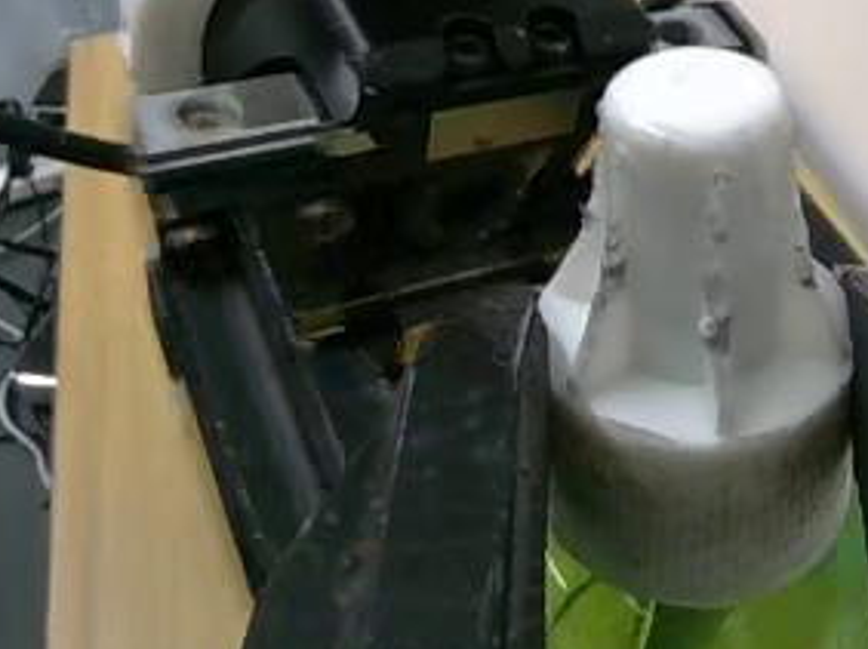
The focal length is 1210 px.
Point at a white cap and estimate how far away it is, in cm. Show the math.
Location: (691, 309)
Endpoints: (683, 49), (708, 603)
Apparent size = sqrt((708 - 683)^2 + (603 - 49)^2) = 555 px
Real size: about 4.2 cm
Distance = focal length * real size / apparent size = 1210 * 4.2 / 555 = 9.2 cm
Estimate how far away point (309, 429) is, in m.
0.128
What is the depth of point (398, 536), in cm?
6.7
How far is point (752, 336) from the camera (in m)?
0.086
